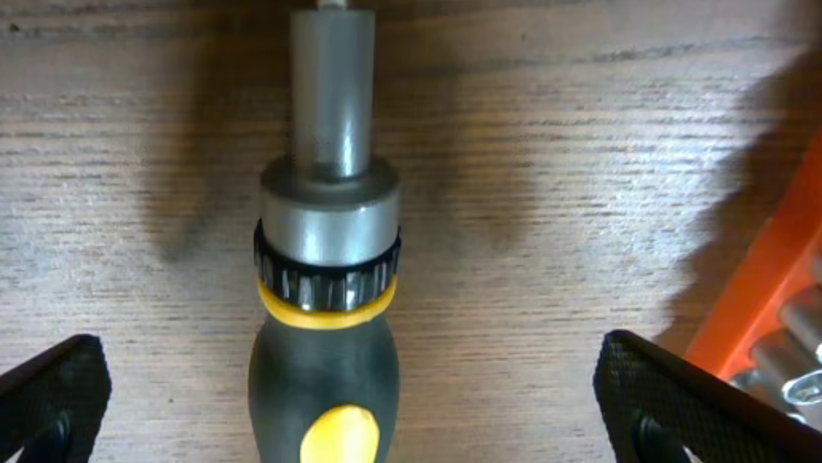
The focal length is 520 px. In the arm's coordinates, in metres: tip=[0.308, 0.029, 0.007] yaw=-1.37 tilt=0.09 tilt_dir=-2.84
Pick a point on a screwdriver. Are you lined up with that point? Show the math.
Screwdriver: at (324, 385)
Where the gripper would land: (350, 360)
Error right in the image ~ -0.004 m
Error up in the image ~ 0.001 m
Image right, in the arm's axes = (cos(yaw), sin(yaw)) = (cos(-1.37), sin(-1.37)) = (0.199, -0.980)
Image up, in the arm's axes = (-sin(yaw), cos(yaw)) = (0.980, 0.199)
Move = error right * image right + error up * image up = -0.004 * (0.199, -0.980) + 0.001 * (0.980, 0.199) = (0.000, 0.004) m
Goal = tip + move = (0.308, 0.029) + (0.000, 0.004) = (0.308, 0.033) m
Distance to move = sqrt(0.000**2 + 0.004**2) = 0.004 m
Lined up (within 0.02 m)? 0.004 < 0.02, so yes
